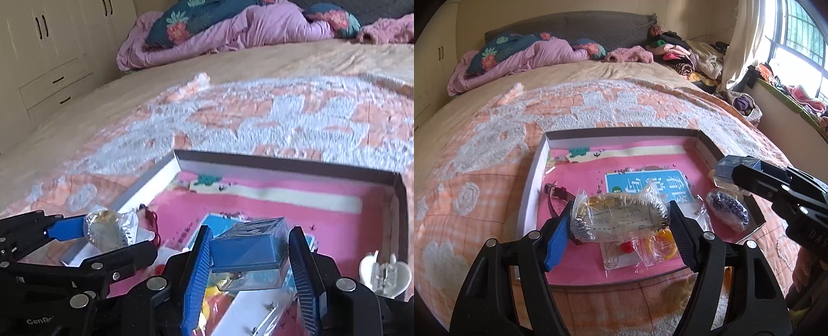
depth reading for pixel [347, 202]: 0.254 m
viewer distance to pixel [214, 328]: 0.173 m
the blue insert near [253, 258] z-depth: 0.109 m
